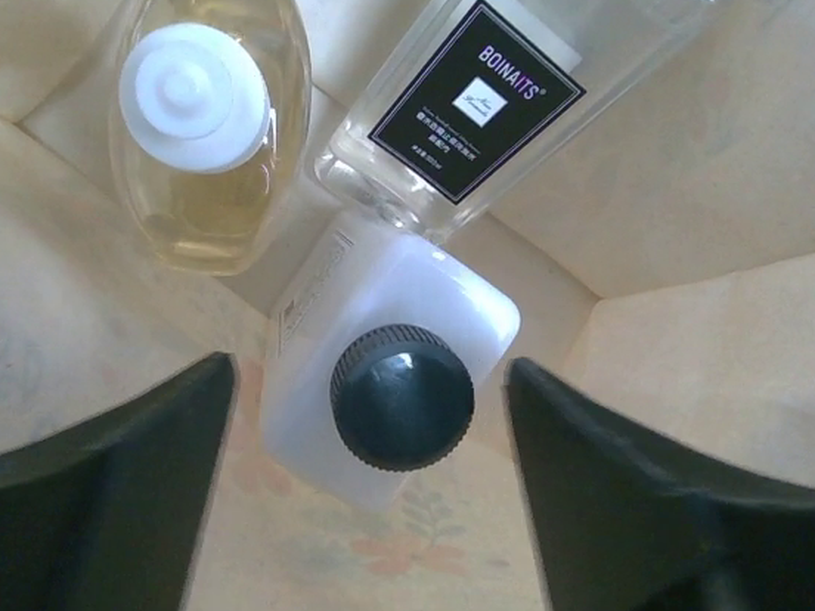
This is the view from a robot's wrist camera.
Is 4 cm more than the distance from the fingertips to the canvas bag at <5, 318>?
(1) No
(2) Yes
1
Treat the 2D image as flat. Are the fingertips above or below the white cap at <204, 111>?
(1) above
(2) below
2
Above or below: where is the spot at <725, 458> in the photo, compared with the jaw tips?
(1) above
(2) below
2
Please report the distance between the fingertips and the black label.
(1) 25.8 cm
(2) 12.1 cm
2
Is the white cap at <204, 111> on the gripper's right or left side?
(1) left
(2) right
1
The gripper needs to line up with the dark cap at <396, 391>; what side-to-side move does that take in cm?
Right by 0.8 cm.
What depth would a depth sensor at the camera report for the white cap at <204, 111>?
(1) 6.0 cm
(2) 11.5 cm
2
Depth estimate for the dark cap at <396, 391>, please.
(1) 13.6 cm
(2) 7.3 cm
1
